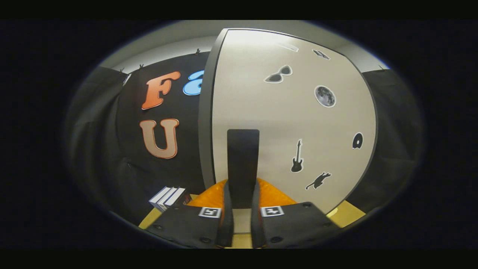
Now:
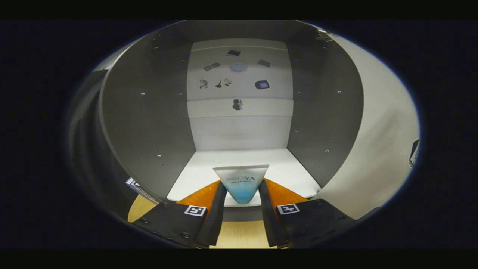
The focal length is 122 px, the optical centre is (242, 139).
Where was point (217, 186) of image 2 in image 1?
on the gripper
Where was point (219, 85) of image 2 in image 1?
hidden
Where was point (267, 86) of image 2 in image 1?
hidden
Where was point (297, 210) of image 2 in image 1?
on the gripper
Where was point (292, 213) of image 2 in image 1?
on the gripper
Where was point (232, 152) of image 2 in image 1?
hidden
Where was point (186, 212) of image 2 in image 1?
on the gripper
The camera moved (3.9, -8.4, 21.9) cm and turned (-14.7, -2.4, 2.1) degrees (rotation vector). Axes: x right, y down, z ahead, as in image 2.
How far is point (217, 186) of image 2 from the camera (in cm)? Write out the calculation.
In image 1: it moves with the camera, so can't triangulate
Depth by eye: about 12.3 cm
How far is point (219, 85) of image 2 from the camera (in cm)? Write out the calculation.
In image 1: hidden, so can't triangulate
Depth by eye: about 37.0 cm
